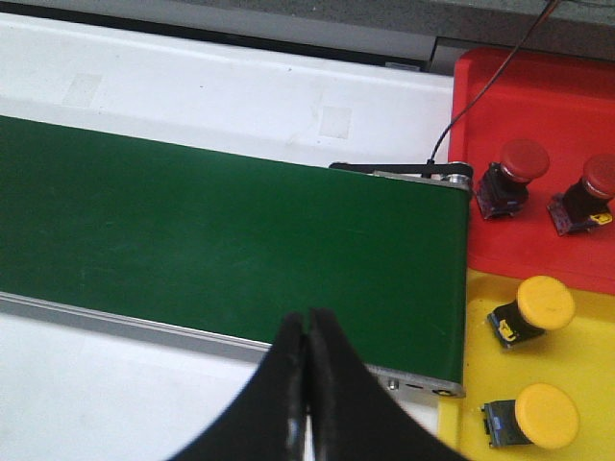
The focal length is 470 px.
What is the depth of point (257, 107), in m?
0.506
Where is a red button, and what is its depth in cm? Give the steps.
Position in the image: (524, 158)
Edges: (501, 160), (549, 160)
Size in pixels = 549 - 501 = 48 px
Real size: about 3.6 cm
Depth = focal length * real size / size in pixels = 470 * 3.6 / 48 = 35.2 cm
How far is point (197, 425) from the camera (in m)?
0.355
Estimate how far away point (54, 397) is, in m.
0.364
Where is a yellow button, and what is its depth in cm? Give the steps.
Position in the image: (545, 412)
Edges: (527, 436), (567, 396)
Size in pixels = sqrt((567 - 527)^2 + (436 - 396)^2) = 57 px
Real size: about 3.5 cm
Depth = focal length * real size / size in pixels = 470 * 3.5 / 57 = 28.9 cm
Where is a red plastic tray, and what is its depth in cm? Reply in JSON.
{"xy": [553, 101], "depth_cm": 49.7}
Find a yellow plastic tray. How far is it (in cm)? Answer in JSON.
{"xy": [573, 357], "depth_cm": 37.4}
